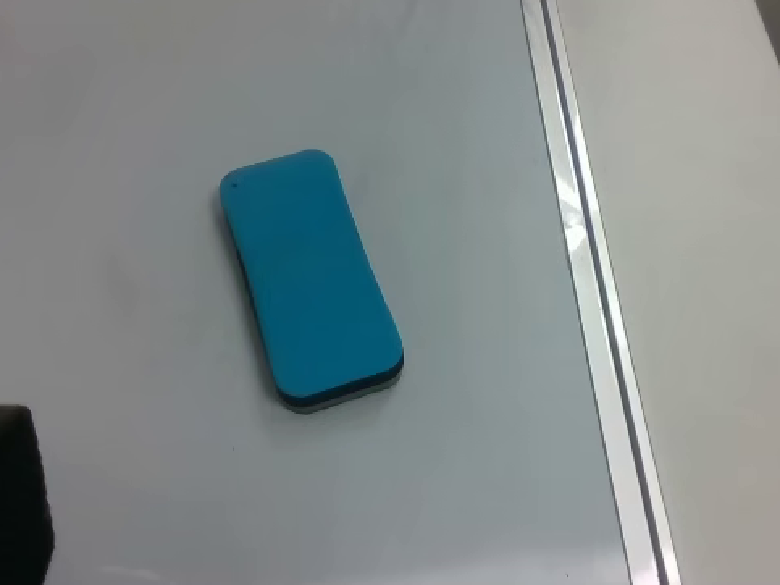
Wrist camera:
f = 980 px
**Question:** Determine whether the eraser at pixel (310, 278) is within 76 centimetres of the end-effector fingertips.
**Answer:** Yes

